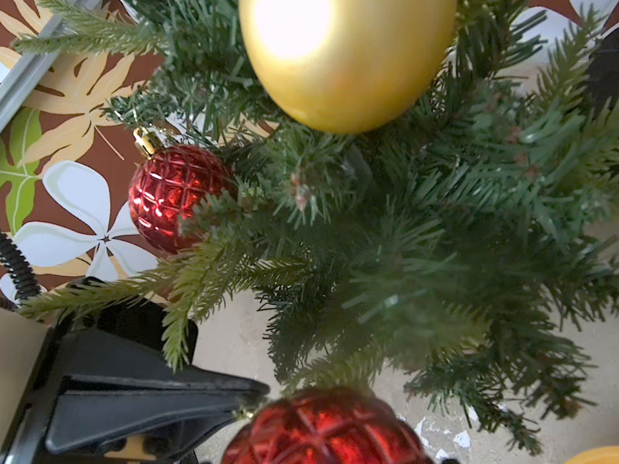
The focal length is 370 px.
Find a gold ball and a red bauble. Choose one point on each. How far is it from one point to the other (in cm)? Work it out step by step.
Gold ball: at (347, 15), depth ≈ 8.3 cm
Red bauble: at (184, 172), depth ≈ 17.3 cm
Difference in the image plane ≈ 7.1 cm
Depth difference = 17.3 - 8.3 = 9.0 cm
Straight-line distance = √(difference in the image plane² + depth difference²) = √(7.1² + 9.0²) = 11.5 cm
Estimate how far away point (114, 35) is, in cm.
19.3
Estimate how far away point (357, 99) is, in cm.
9.4
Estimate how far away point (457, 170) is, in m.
0.18
